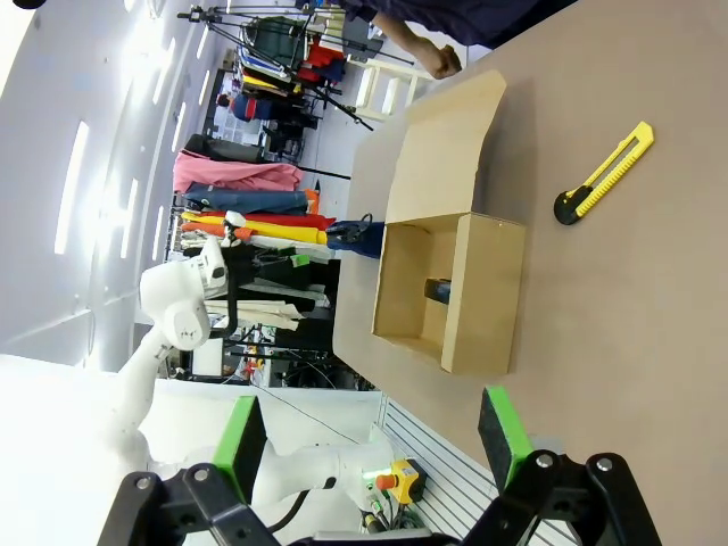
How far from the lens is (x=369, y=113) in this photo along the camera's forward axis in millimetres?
2733

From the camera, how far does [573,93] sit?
0.395 metres

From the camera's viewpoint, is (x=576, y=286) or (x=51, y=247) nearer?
(x=576, y=286)

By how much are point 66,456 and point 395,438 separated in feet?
4.498

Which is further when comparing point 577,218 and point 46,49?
point 46,49

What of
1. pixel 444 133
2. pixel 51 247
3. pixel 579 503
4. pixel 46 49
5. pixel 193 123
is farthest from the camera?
pixel 193 123

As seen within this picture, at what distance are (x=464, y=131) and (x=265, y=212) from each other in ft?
5.559

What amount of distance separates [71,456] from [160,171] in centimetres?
547.7

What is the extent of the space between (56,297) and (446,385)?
350.8 centimetres

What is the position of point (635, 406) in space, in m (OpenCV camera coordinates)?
(0.238, 0.110, 0.299)

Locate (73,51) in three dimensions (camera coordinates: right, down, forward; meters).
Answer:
(-2.200, -1.734, 2.183)

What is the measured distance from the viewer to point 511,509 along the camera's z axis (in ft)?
0.294

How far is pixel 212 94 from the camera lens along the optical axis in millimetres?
6037

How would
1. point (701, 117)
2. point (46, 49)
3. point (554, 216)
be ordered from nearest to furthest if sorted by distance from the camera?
point (701, 117) → point (554, 216) → point (46, 49)

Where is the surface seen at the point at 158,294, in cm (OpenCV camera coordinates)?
(-38.2, 2.2, 69.5)

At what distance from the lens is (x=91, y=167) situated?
3.210 metres

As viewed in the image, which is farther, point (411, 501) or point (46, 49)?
point (46, 49)

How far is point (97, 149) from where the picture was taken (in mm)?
3246

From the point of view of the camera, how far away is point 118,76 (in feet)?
10.815

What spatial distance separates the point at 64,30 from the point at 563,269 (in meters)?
3.289

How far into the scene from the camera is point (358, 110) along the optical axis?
2694 millimetres

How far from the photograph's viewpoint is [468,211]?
1.448ft

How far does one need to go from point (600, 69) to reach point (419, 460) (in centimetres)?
84.7
